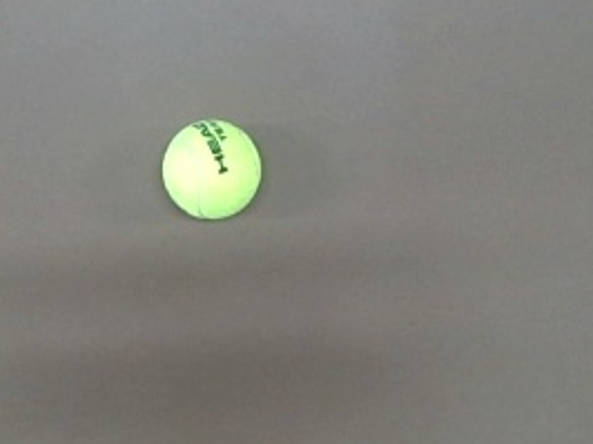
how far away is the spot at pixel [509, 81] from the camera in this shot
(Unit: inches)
About 24.5 in.
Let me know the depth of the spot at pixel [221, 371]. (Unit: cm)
About 64.1 cm.
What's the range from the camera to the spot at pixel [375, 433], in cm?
About 66.2 cm.
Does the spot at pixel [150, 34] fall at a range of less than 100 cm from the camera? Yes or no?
Yes.
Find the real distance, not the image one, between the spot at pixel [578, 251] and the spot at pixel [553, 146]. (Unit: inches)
About 3.1 in.
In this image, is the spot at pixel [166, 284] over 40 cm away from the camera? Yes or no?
Yes.
